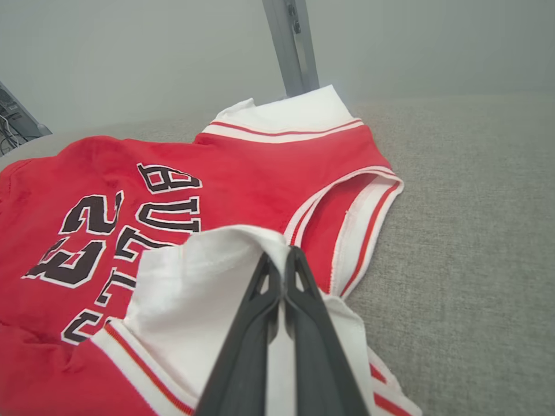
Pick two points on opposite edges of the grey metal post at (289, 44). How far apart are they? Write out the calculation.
True size ≈ 7.1 cm
Endpoints: (274, 48), (312, 40)
Size in pixels = √((312 − 274)² + (48 − 40)²) = 39 px
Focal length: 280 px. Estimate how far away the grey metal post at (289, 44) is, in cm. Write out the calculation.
Distance from the camera = focal length × true size ÷ size in pixels = 280 × 7.1 ÷ 39 = 51.0 cm
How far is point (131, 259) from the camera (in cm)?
18.7
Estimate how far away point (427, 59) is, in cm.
46.5
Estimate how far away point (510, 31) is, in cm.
39.4
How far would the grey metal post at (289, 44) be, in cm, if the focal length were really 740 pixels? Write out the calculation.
Distance from the camera = focal length × true size ÷ size in pixels = 740 × 7.1 ÷ 39 = 134.7 cm
